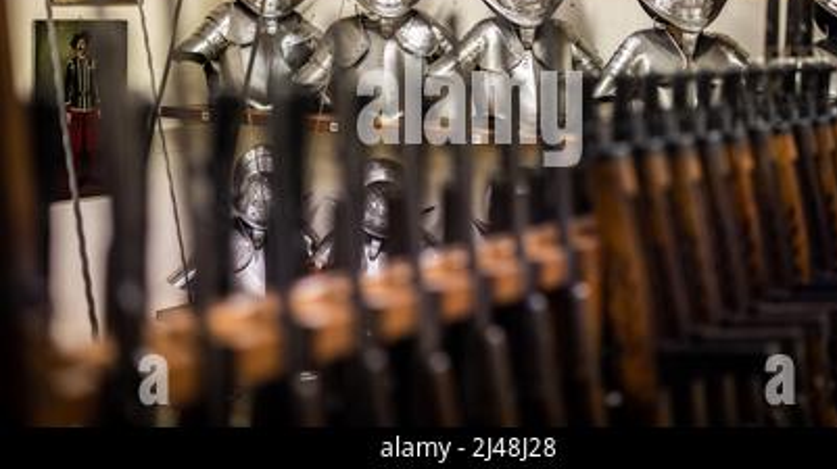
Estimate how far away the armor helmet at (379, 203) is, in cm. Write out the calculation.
Endpoints: (384, 157), (376, 238)
True span: about 30.4 cm
Apparent span = sqrt((384 - 376)^2 + (238 - 157)^2) = 81 px
Focal length: about 1420 px
Distance from the camera = focal length * true span / apparent span = 1420 * 30.4 / 81 = 532.9 cm
